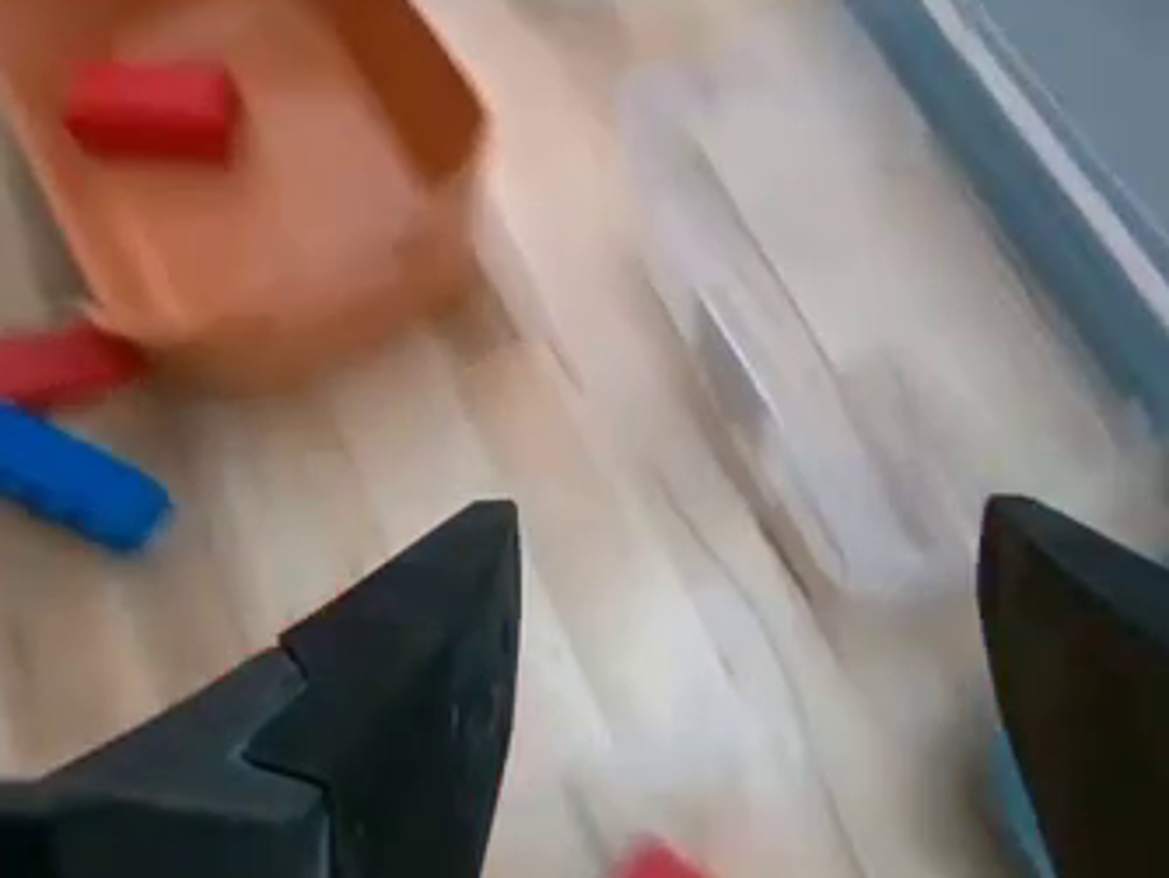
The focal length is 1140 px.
Q1. Which is safer from a crop that removes the top part of the photo, the red block located at (145, 110) or the blue block located at (36, 463)?
A1. The blue block

Q2. If a level laser beam moves upward across the image from its bottom, which of the red block located at (145, 110) or the blue block located at (36, 463) does it cross first?
A2. The blue block

Q3. Does a leftward nudge carry the blue block located at (36, 463) toward the centre or away from the centre of the image?
A3. Away from the centre

